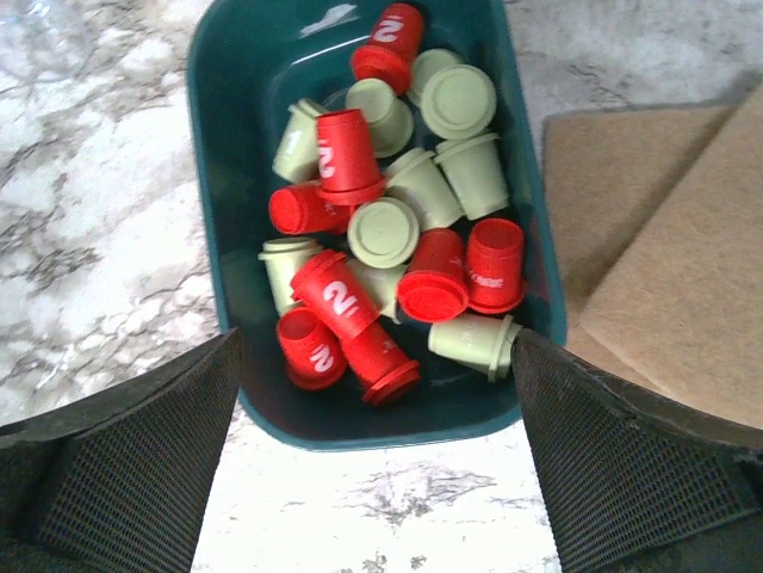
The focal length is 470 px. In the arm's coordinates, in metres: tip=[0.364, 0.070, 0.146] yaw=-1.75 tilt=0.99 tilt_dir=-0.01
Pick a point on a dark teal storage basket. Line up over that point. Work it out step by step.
Dark teal storage basket: at (213, 239)
Going straight down, the gripper lands at: (427, 339)
Gap right in the picture ≈ -0.099 m
Gap up in the picture ≈ 0.051 m
Picture right, in the arm's axes = (cos(yaw), sin(yaw)) = (cos(-1.75), sin(-1.75)) = (-0.178, -0.984)
Picture up, in the arm's axes = (-sin(yaw), cos(yaw)) = (0.984, -0.178)
Move = gap right * picture right + gap up * picture up = -0.099 * (-0.178, -0.984) + 0.051 * (0.984, -0.178) = (0.068, 0.088) m
Target = tip + move = (0.364, 0.070) + (0.068, 0.088) = (0.432, 0.158) m
Distance to move = sqrt(0.068^2 + 0.088^2) = 0.111 m
Lined up already (within 0.02 m)? 0.111 >= 0.02, so no
